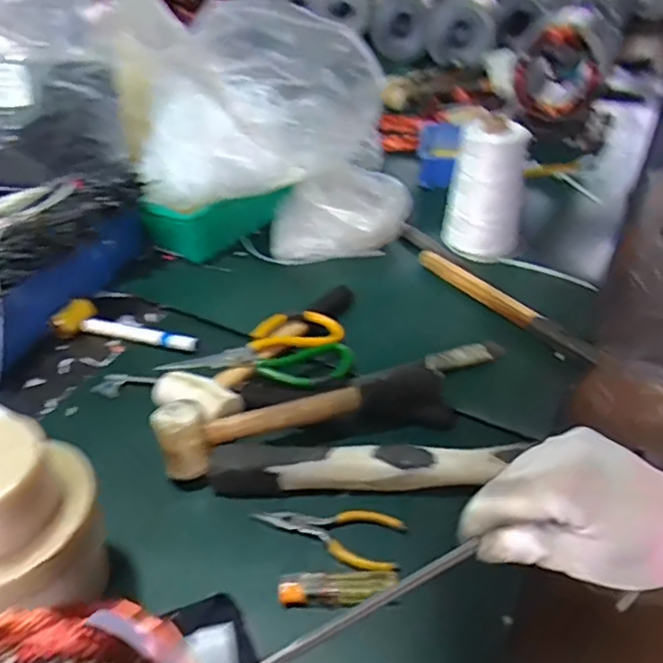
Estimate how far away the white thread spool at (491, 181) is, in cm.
78.0
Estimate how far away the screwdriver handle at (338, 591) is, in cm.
44.5
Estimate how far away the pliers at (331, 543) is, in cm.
48.5
